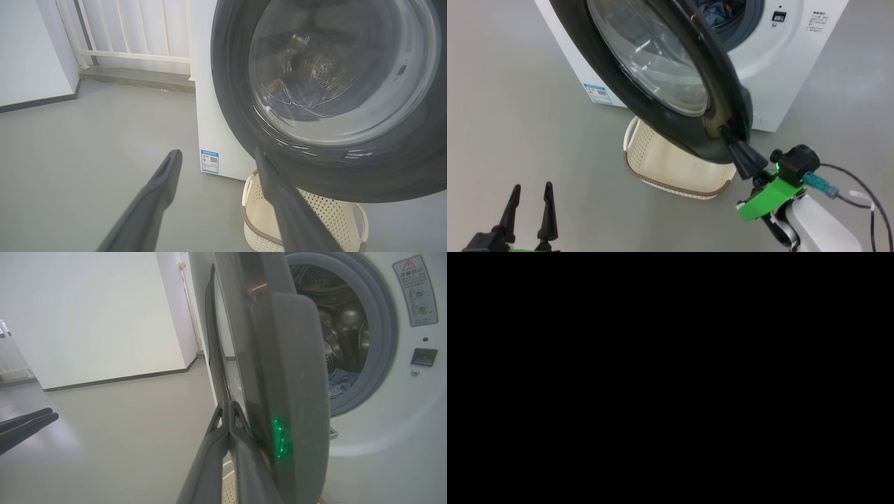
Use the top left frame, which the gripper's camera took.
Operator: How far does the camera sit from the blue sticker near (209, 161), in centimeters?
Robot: 65 cm.
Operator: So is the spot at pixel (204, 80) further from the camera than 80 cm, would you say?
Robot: No
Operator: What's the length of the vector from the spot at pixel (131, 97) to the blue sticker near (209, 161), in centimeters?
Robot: Roughly 99 cm.
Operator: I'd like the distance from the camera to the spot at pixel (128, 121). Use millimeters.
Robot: Its depth is about 1022 mm.
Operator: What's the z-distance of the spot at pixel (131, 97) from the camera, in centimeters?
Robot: Roughly 128 cm.
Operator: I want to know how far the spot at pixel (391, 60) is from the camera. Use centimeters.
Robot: 35 cm.
